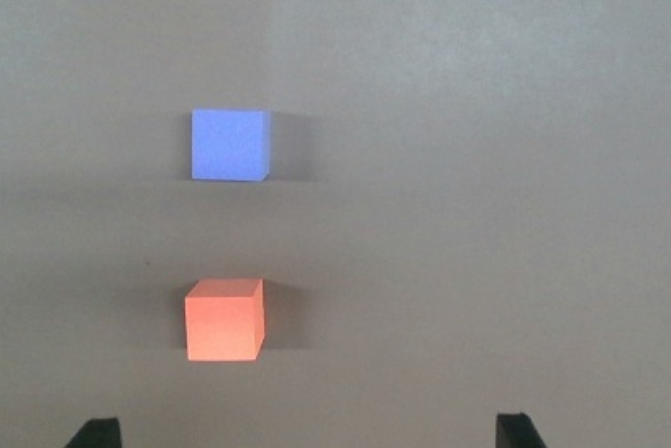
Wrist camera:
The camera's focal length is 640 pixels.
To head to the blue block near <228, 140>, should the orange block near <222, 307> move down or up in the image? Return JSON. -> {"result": "up"}
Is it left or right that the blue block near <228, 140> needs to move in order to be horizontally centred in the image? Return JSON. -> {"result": "right"}
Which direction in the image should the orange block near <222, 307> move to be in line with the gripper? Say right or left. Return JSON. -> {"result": "right"}
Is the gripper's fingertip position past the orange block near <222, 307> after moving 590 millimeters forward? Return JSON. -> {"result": true}
